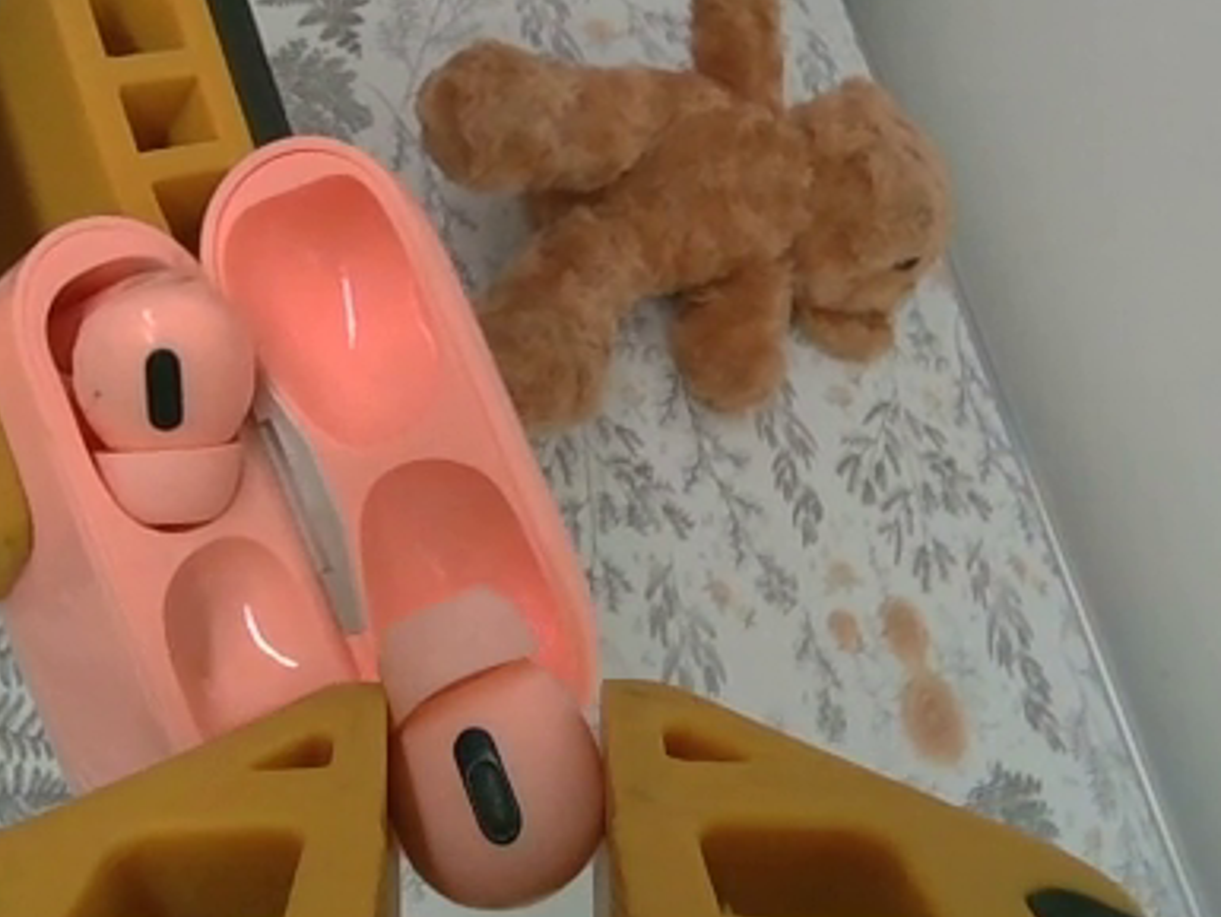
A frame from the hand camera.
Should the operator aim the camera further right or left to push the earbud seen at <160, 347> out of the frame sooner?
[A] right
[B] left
A
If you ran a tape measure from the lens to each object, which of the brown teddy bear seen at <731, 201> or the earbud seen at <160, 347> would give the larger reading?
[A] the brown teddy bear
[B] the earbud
A
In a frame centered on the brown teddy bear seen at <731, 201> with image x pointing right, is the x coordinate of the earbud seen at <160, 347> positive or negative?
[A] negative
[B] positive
A
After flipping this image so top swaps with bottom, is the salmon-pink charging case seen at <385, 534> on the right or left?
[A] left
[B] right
A
